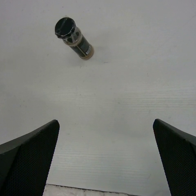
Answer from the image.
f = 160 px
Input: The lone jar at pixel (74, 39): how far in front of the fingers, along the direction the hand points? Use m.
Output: approx. 0.195 m
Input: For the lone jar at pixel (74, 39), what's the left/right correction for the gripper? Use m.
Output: 0.061 m left
